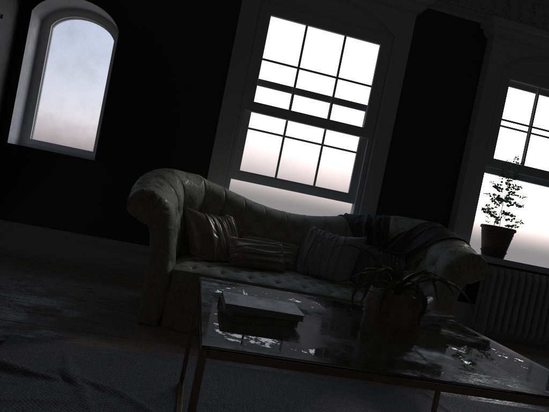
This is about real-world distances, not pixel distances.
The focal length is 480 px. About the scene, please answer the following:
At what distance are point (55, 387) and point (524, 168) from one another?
5.22m

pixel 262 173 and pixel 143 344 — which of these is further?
pixel 262 173

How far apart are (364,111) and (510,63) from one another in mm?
1795

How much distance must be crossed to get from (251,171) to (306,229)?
965 millimetres

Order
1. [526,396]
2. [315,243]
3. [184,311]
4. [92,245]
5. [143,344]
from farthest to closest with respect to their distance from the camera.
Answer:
[92,245]
[315,243]
[184,311]
[143,344]
[526,396]

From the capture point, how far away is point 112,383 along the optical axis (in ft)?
7.52

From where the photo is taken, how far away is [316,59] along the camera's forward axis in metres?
5.00

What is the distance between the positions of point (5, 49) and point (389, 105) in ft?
12.5

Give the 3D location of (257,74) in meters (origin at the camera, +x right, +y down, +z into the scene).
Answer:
(-0.17, -1.45, 4.89)

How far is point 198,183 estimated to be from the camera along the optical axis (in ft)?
13.6

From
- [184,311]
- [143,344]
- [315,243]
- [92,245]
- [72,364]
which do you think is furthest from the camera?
[92,245]

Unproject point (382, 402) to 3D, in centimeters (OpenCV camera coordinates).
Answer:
(63, 108, 275)

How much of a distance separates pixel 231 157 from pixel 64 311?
7.49 feet

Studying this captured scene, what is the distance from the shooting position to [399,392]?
117 inches

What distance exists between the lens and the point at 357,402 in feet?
8.80

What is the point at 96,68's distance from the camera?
5.06 metres

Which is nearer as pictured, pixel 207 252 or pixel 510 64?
pixel 207 252

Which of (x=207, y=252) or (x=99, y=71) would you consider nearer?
(x=207, y=252)

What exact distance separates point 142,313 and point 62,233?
6.41 feet

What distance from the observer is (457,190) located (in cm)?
539

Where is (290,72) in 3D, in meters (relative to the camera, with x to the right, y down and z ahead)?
(0.17, -1.49, 4.97)

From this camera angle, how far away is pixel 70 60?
16.5 ft

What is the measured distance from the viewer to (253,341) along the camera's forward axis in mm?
1514
